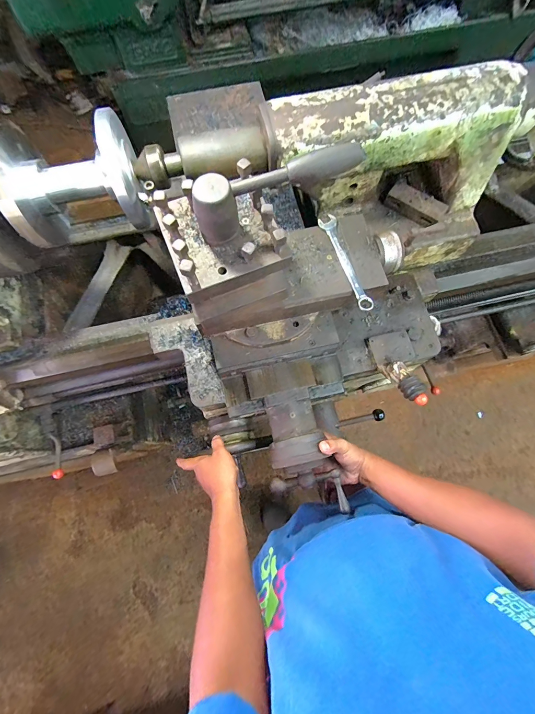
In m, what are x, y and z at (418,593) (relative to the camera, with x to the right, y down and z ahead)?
(0.137, 0.215, 0.291)

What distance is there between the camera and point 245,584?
1.452 ft

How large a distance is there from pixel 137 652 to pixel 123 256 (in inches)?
58.23

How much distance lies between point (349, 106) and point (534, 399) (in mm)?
1603

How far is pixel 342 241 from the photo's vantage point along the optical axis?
1.749 ft

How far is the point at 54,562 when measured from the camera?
1.345 metres

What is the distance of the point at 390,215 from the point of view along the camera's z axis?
644 mm

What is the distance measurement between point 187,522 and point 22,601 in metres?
0.741

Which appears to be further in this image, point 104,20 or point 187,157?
point 104,20

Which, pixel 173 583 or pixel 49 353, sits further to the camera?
pixel 173 583

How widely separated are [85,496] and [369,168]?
1.589 m

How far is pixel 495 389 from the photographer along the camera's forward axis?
149.5 centimetres

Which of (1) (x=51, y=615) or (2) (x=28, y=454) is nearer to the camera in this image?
(2) (x=28, y=454)

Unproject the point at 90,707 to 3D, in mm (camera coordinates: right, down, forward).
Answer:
(-666, 1316, 1199)

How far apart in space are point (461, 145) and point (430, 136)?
0.230 ft

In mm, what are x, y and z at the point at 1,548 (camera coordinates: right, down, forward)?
(-1126, 808, 1351)

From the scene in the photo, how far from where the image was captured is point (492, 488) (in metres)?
1.402

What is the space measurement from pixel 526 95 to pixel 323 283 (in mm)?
419

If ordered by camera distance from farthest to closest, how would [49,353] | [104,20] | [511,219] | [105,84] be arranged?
[105,84]
[104,20]
[511,219]
[49,353]

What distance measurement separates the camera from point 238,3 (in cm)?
137.0

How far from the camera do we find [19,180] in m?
0.443

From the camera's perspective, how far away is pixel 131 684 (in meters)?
1.204

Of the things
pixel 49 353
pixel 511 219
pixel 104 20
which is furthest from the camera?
pixel 104 20
